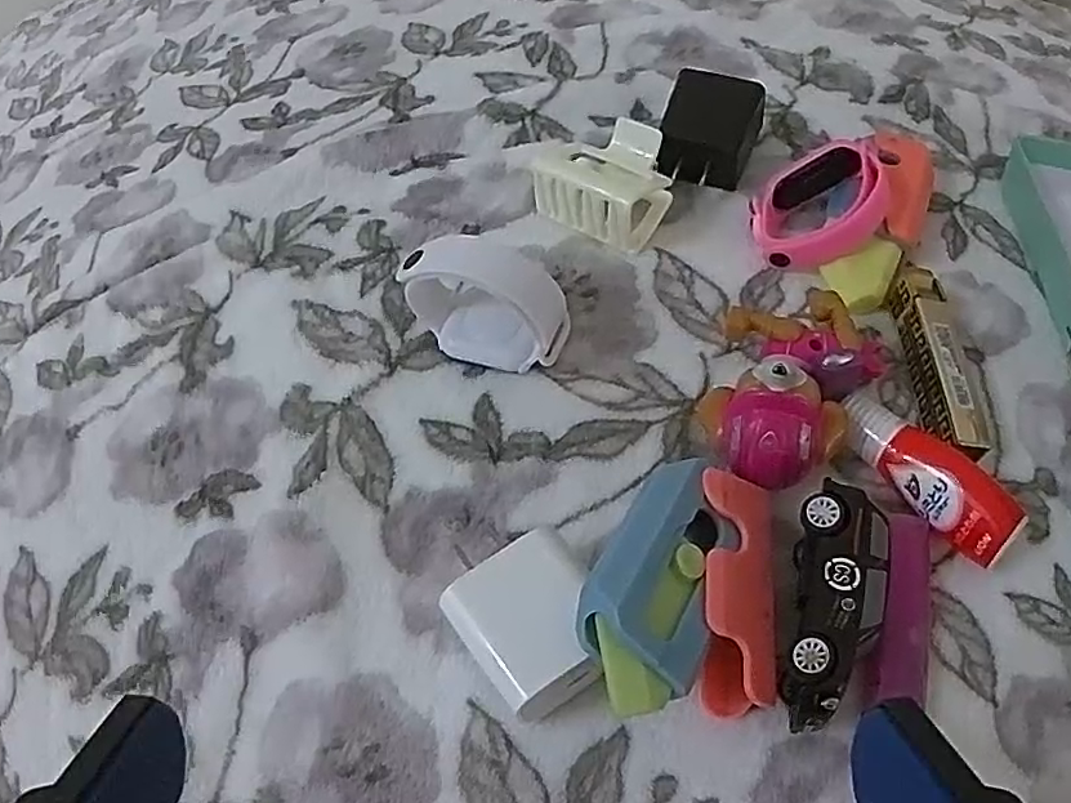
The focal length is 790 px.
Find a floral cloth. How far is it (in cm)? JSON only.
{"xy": [98, 409], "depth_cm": 31.3}
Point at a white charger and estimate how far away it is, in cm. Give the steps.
Position in the image: (513, 606)
Edges: (489, 558), (580, 691)
Size in the image = sqrt((580 - 489)**2 + (691 - 558)**2) = 161 px
Physical size ~ 4.6 cm
Distance from the camera = focal length * physical size / size in the image = 790 * 4.6 / 161 = 22.6 cm
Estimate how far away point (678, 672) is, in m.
0.197
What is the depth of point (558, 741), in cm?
22.4
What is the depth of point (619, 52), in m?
0.392
